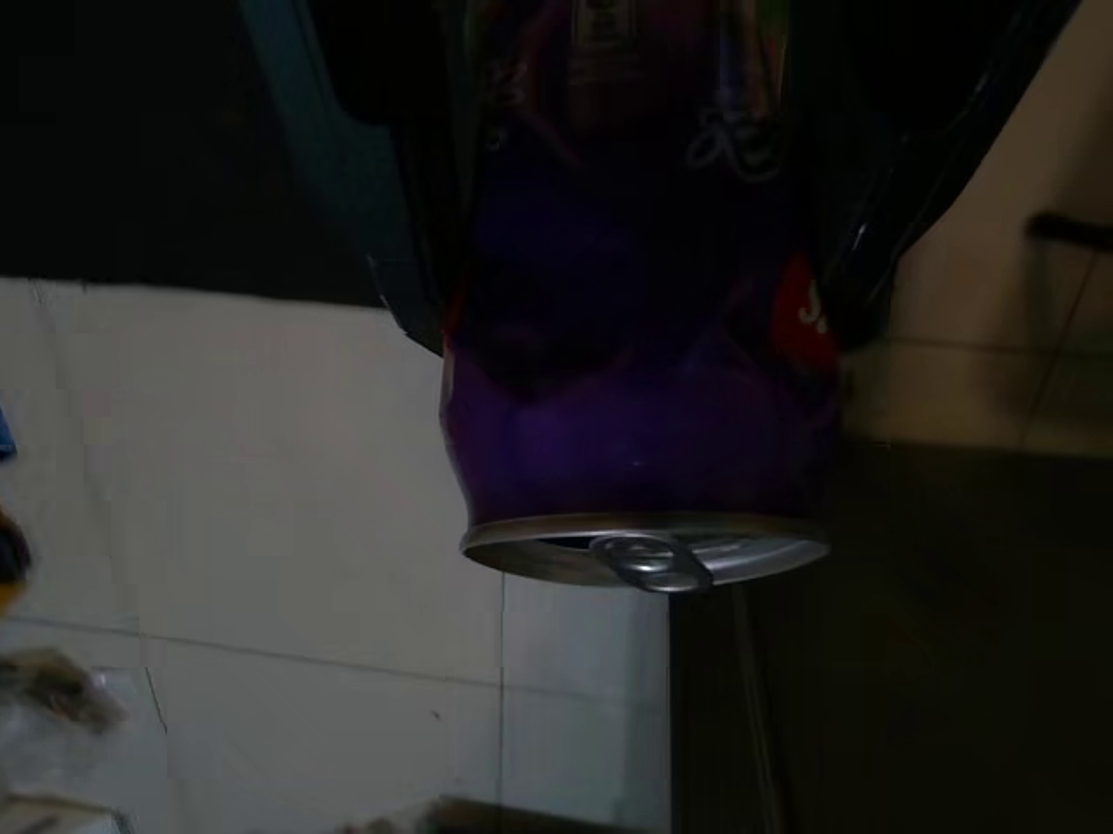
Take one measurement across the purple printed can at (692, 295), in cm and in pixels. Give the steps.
True size ≈ 4.2 cm
Endpoints: (459, 295), (818, 295)
Apparent size = 818 - 459 = 359 px
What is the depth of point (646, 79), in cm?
8.1
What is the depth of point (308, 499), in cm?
79.7
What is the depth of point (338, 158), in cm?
6.5
